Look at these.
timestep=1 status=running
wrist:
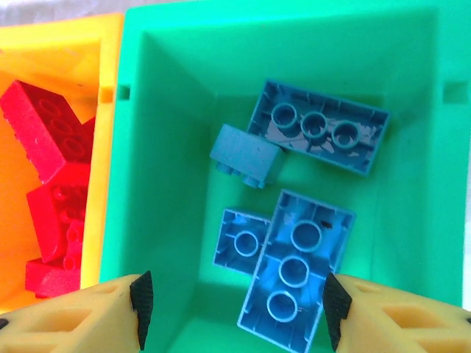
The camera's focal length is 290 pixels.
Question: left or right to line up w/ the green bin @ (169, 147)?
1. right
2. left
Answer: 2. left

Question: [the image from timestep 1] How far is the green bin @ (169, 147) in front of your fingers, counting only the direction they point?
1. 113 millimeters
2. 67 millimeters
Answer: 2. 67 millimeters

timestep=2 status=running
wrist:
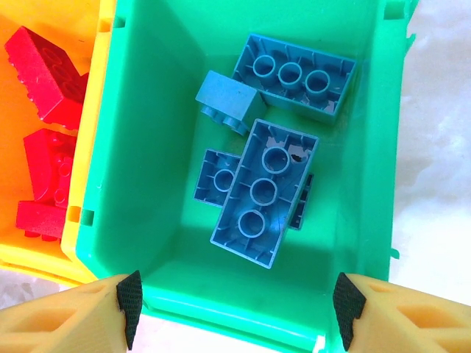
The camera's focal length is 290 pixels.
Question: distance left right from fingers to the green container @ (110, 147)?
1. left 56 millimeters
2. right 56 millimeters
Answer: 1. left 56 millimeters

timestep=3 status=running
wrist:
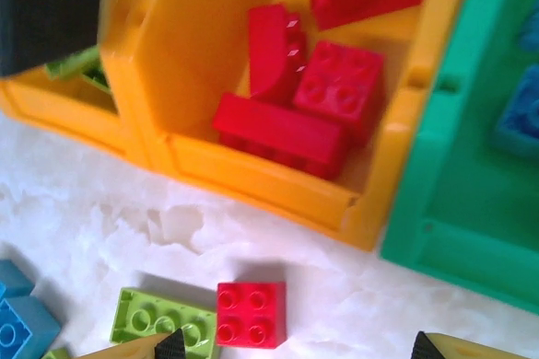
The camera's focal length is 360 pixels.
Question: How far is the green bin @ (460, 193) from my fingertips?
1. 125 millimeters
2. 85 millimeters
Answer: 1. 125 millimeters

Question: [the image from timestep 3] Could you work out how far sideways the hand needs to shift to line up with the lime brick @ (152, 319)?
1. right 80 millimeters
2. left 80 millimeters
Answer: 2. left 80 millimeters

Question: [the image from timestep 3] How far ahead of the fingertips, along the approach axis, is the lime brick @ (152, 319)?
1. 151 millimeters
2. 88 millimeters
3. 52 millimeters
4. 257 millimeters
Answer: 2. 88 millimeters

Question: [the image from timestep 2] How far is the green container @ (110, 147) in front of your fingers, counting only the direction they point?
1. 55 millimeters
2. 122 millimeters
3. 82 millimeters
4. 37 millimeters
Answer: 1. 55 millimeters

